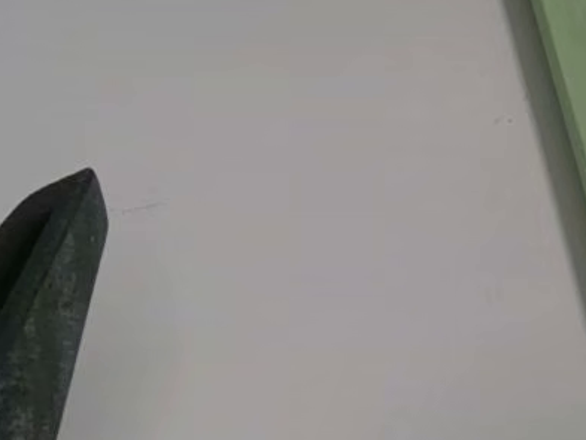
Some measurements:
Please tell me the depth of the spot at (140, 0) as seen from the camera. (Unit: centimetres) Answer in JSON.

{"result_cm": 33.7}

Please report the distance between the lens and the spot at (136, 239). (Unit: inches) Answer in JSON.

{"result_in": 11.8}

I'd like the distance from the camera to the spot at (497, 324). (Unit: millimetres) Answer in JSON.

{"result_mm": 304}

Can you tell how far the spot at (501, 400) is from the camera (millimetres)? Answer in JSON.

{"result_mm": 294}

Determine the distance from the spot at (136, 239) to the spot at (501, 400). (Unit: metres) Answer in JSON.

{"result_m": 0.123}

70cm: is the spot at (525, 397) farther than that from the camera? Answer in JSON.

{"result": false}

